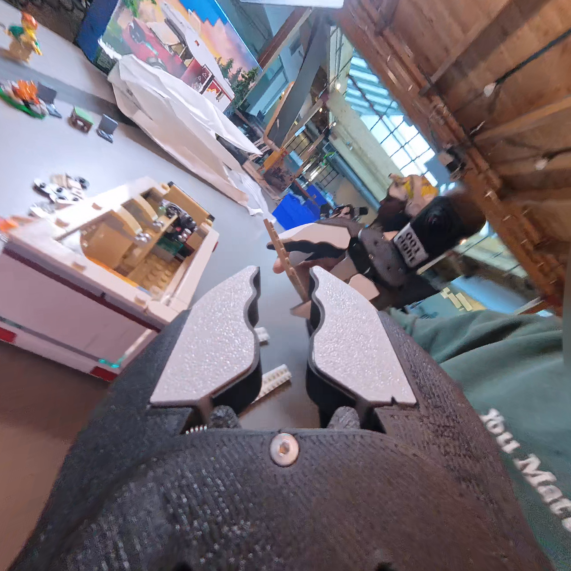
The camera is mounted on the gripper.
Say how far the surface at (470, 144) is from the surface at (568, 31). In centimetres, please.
It's about 204.8 cm.
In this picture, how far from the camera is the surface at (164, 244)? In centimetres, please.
Close to 19.6 cm.
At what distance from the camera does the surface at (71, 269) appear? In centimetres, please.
Its depth is about 8.9 cm.
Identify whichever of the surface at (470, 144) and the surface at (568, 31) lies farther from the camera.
The more distant is the surface at (470, 144).
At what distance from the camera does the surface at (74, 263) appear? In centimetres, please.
I'd say 9.0 cm.
